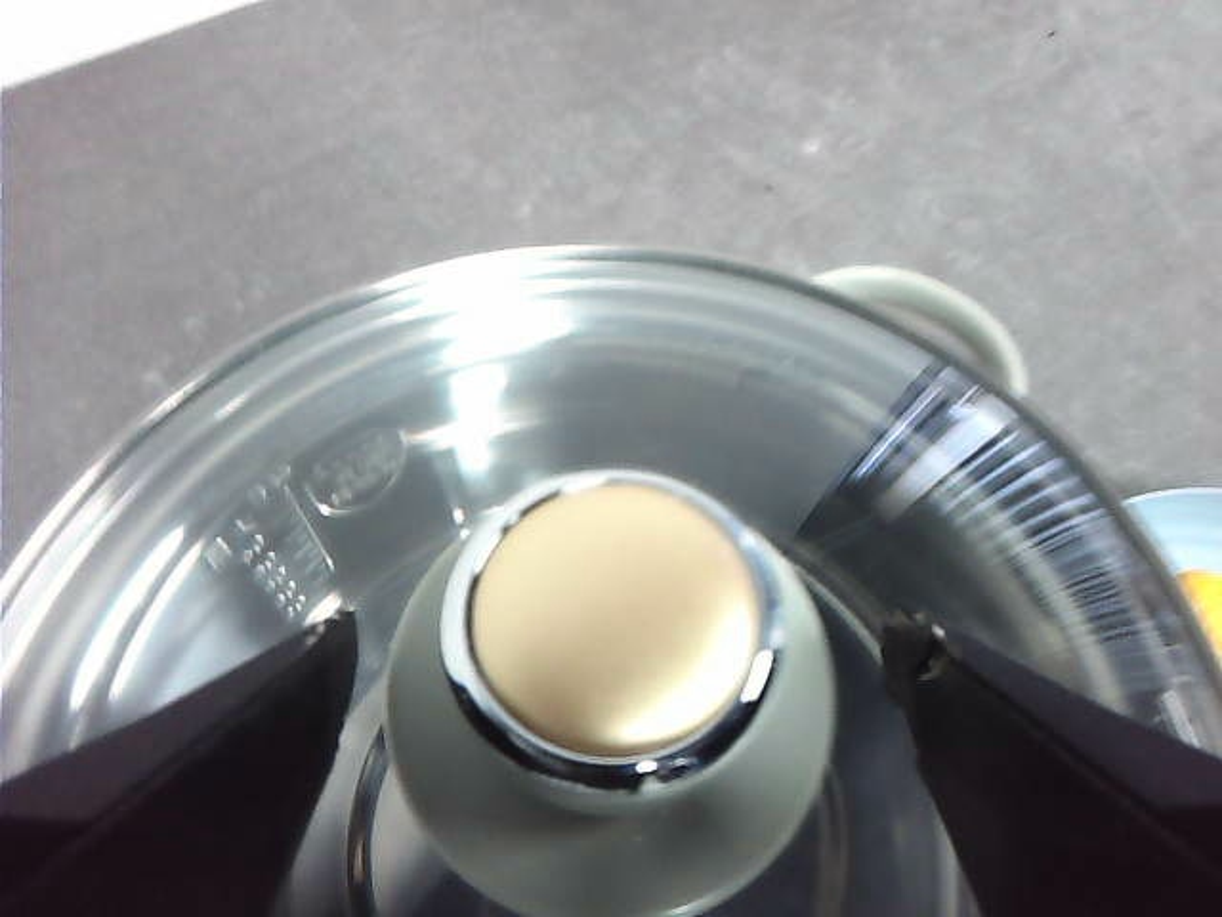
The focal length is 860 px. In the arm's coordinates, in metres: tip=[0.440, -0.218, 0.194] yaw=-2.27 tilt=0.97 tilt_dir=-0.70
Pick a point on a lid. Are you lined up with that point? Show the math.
Lid: pixel (298, 486)
Spot straight below the gripper: (624, 635)
Offset right in the image ≈ -0.075 m
Offset up in the image ≈ 0.056 m
Image right, in the arm's axes = (cos(yaw), sin(yaw)) = (cos(-2.27), sin(-2.27)) = (-0.644, -0.765)
Image up, in the arm's axes = (-sin(yaw), cos(yaw)) = (0.765, -0.644)
Move = offset right × image right + offset up × image up = -0.075 × (-0.644, -0.765) + 0.056 × (0.765, -0.644) = (0.091, 0.021) m
New position = tip + move = (0.440, -0.218) + (0.091, 0.021) = (0.531, -0.197) m
Length of the move = √(0.091² + 0.021²) = 0.093 m
Lined up (within 0.02 m)? 0.093 ≥ 0.02, so no
